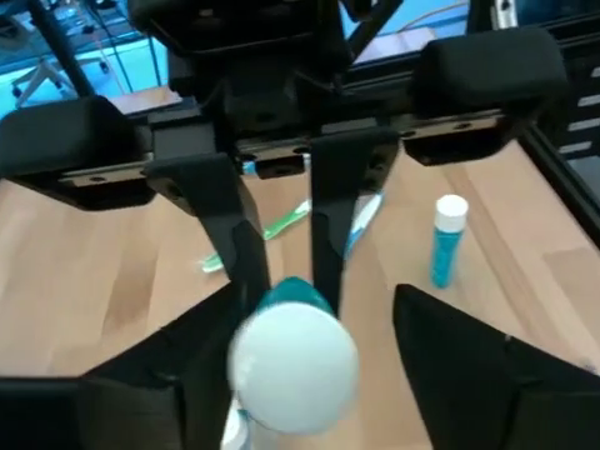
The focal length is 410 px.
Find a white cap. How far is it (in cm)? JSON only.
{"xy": [293, 358], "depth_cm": 7.1}
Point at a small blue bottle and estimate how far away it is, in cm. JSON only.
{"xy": [450, 205], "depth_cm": 30.6}
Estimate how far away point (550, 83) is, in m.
0.12
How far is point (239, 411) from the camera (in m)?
0.23
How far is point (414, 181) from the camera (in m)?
0.45
